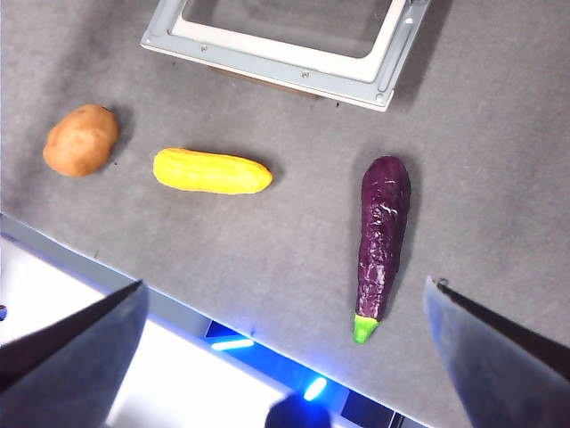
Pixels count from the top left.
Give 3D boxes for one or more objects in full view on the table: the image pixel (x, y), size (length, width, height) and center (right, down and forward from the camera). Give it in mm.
- yellow corn cob: [181, 168], [124, 41, 42], [-73, -40, 425] mm
- brown potato: [83, 141], [88, 52, 56], [-227, -81, 477] mm

